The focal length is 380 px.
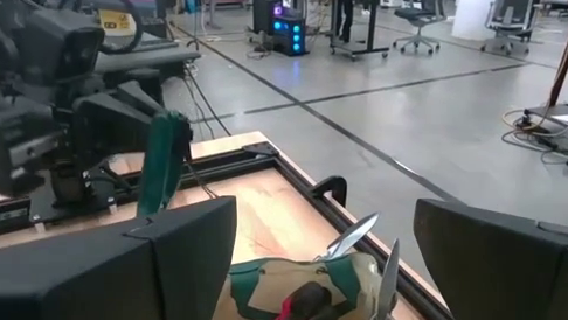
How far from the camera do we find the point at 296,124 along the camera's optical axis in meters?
3.036

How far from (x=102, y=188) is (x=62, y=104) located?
0.409 metres

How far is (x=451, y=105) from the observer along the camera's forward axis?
11.254 ft

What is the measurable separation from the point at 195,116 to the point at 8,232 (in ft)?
8.650

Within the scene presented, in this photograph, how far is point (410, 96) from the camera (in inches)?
142.84

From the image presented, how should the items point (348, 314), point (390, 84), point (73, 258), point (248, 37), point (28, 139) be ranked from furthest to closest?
1. point (248, 37)
2. point (390, 84)
3. point (348, 314)
4. point (28, 139)
5. point (73, 258)

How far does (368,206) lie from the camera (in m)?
2.094

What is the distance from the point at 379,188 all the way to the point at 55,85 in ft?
6.927

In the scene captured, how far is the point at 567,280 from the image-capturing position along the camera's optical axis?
0.061 meters

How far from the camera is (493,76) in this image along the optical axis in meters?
4.211

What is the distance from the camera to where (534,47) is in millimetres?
5173

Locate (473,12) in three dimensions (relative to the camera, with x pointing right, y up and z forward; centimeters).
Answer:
(268.1, 208.7, 518.3)

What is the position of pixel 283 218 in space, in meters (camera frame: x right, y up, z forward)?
(-0.001, -0.097, 0.630)

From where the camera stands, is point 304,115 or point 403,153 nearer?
point 403,153

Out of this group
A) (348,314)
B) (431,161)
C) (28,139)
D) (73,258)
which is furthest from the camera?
(431,161)

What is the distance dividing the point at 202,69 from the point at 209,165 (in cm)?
380.5

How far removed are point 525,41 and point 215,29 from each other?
4.479m

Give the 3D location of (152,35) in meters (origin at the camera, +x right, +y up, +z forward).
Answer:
(-0.429, 0.407, 1.230)

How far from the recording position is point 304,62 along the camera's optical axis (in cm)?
456.5

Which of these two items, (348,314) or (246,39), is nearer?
(348,314)

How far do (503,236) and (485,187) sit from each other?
2.507m

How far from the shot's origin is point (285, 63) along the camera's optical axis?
4502mm

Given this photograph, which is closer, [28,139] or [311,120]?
[28,139]
